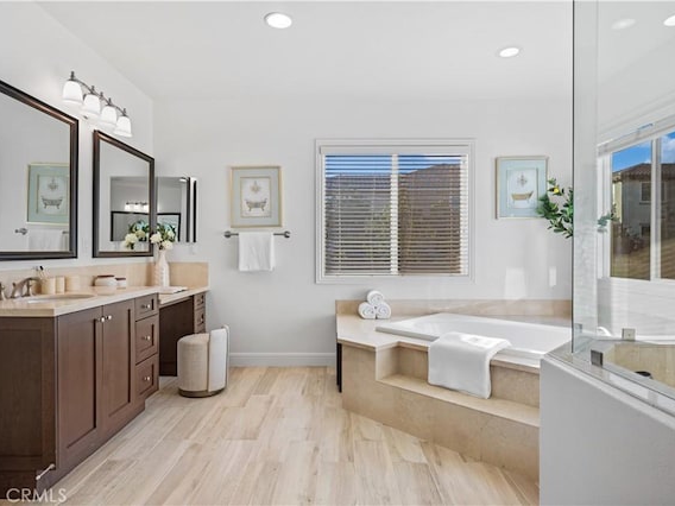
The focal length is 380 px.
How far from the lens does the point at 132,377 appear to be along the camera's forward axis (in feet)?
7.83

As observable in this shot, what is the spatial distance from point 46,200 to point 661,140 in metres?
2.84

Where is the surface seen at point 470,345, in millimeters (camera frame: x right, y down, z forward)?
(804, 559, 2341)

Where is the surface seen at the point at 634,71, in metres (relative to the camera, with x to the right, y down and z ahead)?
(0.71, -0.43, 0.92)

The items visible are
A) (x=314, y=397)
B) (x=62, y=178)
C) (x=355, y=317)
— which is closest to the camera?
(x=62, y=178)

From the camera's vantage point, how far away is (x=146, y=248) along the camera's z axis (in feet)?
11.4

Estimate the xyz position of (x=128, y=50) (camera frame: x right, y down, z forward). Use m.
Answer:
(-1.51, -1.46, 2.77)

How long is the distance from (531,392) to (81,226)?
119 inches

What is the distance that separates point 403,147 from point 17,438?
11.2 ft

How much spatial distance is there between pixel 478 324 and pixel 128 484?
8.93 ft

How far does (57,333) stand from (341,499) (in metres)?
1.47

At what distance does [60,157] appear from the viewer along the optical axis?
2.40 m

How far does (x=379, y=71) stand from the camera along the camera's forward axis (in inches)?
123

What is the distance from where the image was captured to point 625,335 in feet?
2.97

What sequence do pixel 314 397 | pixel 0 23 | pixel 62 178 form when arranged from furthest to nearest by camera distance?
pixel 314 397 → pixel 62 178 → pixel 0 23

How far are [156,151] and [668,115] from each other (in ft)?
12.6

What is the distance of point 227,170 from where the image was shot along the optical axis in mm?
3697

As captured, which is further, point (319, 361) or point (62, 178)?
point (319, 361)

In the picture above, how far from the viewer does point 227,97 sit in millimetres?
3644

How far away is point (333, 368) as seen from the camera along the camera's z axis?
3635mm

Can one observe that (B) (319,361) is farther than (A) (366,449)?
Yes

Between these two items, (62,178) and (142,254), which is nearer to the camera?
(62,178)

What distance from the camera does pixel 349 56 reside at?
286cm
